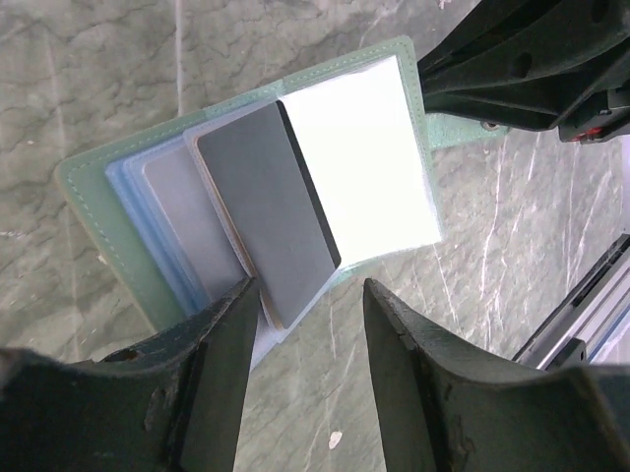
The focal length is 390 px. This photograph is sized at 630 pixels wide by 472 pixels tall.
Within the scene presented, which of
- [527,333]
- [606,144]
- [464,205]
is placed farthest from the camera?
[606,144]

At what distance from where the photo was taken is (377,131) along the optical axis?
17.3 cm

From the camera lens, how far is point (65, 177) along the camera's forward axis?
0.131 meters

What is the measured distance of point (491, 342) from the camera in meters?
0.304

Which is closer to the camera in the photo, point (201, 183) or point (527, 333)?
point (201, 183)

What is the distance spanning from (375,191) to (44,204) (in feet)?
0.434

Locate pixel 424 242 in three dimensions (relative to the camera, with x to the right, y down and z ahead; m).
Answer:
(0.055, 0.002, 0.191)

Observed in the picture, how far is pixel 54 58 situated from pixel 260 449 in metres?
0.188

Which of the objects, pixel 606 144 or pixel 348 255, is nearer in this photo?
pixel 348 255

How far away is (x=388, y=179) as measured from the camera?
181 millimetres

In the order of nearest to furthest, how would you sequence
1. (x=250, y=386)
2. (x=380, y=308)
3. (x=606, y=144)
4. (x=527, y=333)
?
1. (x=380, y=308)
2. (x=250, y=386)
3. (x=527, y=333)
4. (x=606, y=144)

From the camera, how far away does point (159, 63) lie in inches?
5.70

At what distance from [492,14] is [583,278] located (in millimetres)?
352

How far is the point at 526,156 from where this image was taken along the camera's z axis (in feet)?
0.983

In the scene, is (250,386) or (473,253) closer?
(250,386)

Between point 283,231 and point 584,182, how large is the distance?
34.1 centimetres

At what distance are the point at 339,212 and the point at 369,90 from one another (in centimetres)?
5.7

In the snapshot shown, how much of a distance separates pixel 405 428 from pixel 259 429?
0.399 feet

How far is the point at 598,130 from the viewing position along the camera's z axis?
0.541 feet

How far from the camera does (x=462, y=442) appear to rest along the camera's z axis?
0.061 m

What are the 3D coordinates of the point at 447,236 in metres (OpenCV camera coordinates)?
(0.088, -0.001, 0.255)

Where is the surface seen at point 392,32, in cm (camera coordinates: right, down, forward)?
(4.2, -11.2, 20.8)

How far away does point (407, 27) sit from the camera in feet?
0.699
